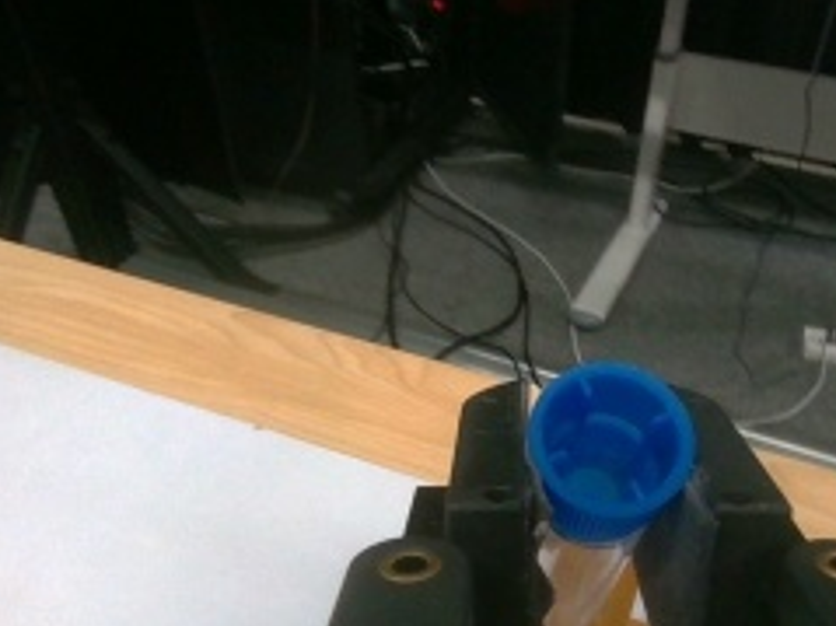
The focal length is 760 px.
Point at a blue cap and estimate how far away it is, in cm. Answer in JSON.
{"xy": [610, 438], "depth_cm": 9.0}
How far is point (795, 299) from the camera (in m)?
1.532
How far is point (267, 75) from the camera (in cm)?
134.2
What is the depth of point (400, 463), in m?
0.370
